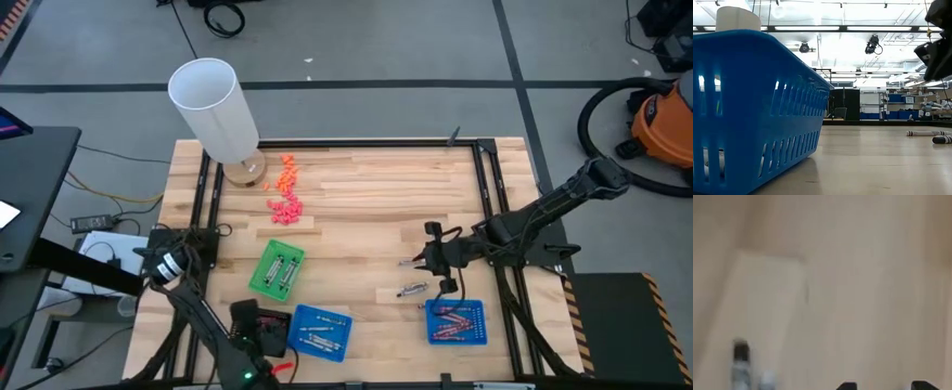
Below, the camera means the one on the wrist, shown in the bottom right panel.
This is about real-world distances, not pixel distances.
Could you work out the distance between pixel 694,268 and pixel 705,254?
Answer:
1.1 centimetres
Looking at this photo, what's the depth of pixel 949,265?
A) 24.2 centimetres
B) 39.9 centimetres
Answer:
A)
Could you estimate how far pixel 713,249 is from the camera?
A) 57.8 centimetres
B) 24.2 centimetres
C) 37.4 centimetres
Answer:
B)
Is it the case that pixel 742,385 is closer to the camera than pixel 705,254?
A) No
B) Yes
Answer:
B)
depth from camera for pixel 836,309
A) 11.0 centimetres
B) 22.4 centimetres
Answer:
B)
